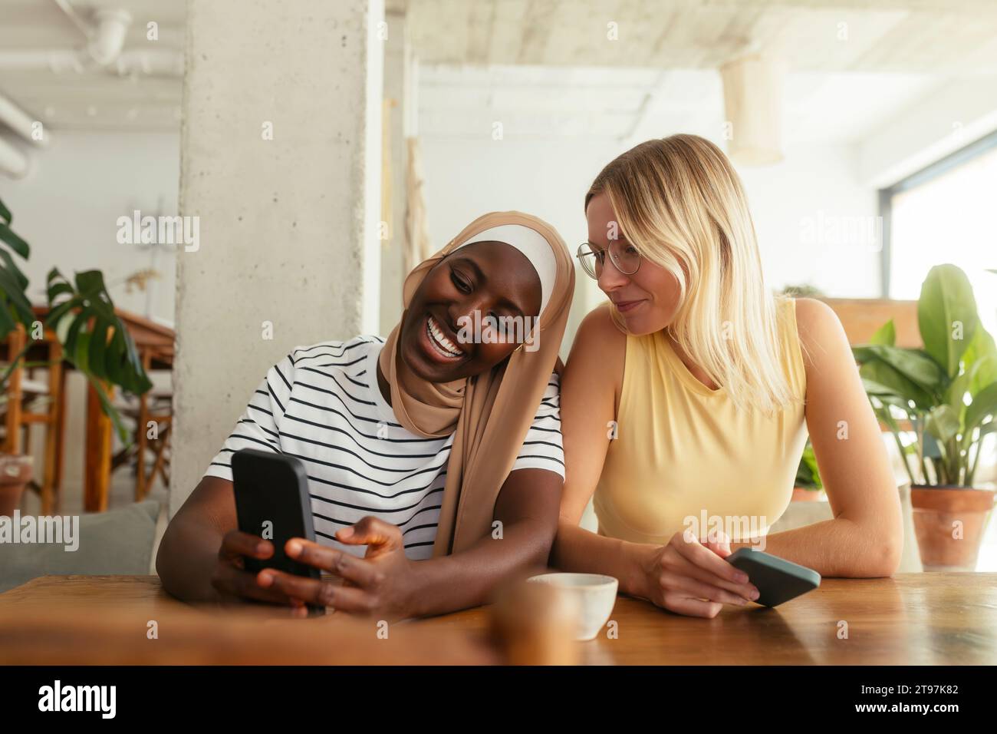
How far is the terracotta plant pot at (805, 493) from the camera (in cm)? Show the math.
Edge pixels: (792, 494), (822, 496)
Physical size ≈ 10.2 cm
Size in pixels = √((822 − 792)² + (496 − 494)²) = 30 px
Focal length ≈ 820 px
Depth = focal length × physical size ÷ size in pixels = 820 × 10.2 ÷ 30 = 278.8 cm
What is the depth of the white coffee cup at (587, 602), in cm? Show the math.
Edge pixels: (529, 580), (617, 580)
Physical size ≈ 9.0 cm
Size in pixels = 617 − 529 = 88 px
Depth = focal length × physical size ÷ size in pixels = 820 × 9.0 ÷ 88 = 83.9 cm
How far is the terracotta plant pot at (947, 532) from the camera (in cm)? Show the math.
Edge pixels: (952, 487), (952, 570)
Physical size ≈ 22.4 cm
Size in pixels = 570 − 487 = 83 px
Depth = focal length × physical size ÷ size in pixels = 820 × 22.4 ÷ 83 = 221.3 cm
